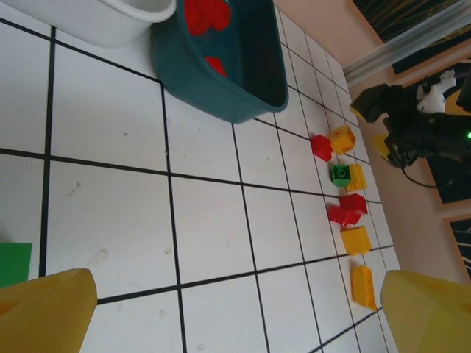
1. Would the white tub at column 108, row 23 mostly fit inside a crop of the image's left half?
Yes.
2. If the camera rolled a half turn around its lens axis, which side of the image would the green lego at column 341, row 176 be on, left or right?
Left.
